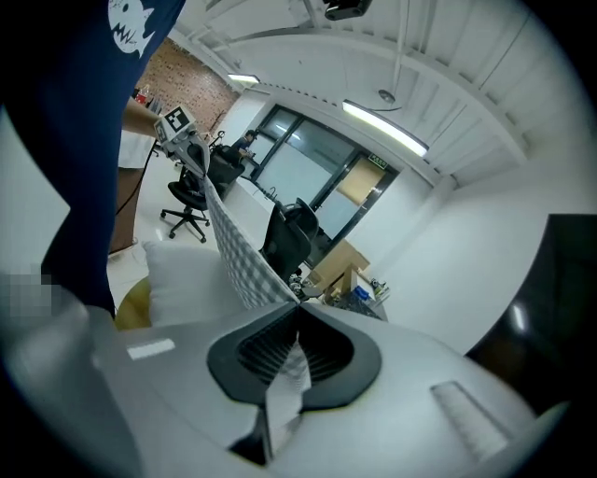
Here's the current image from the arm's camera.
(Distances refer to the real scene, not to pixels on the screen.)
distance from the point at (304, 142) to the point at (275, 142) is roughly 72.9cm
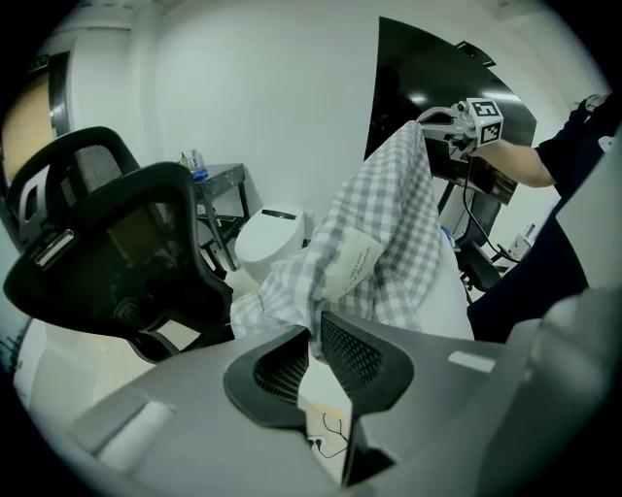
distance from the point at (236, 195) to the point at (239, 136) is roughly 52.2cm
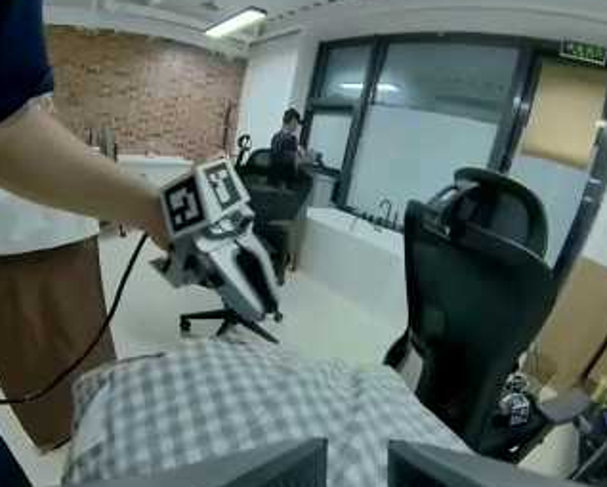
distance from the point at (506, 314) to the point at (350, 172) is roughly 312.2cm
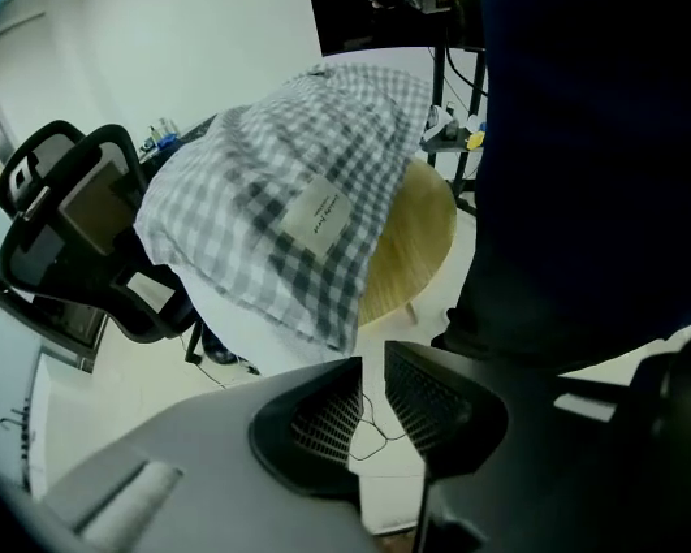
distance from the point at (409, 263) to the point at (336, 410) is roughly 23.5cm
